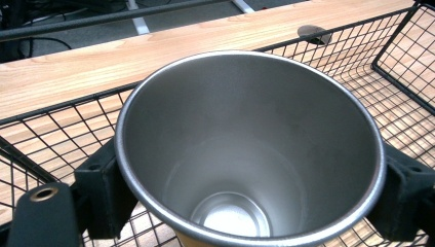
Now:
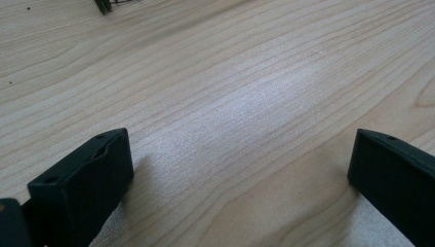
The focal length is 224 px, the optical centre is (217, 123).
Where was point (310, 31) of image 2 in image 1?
out of view
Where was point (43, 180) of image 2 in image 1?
on the gripper
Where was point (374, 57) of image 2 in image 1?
out of view
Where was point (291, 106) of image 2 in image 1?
out of view
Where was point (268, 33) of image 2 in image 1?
out of view
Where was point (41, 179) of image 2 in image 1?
on the gripper
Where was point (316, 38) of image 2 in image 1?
out of view
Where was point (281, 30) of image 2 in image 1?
out of view
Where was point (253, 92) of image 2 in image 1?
out of view
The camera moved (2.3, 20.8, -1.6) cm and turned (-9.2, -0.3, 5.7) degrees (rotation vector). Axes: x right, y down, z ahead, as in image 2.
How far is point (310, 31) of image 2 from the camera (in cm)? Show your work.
Same point in image 1: out of view, so can't triangulate
Depth by eye ~ 13.9 cm
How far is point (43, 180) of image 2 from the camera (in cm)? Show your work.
Same point in image 1: it moves with the camera, so can't triangulate
Depth by eye ~ 5.5 cm
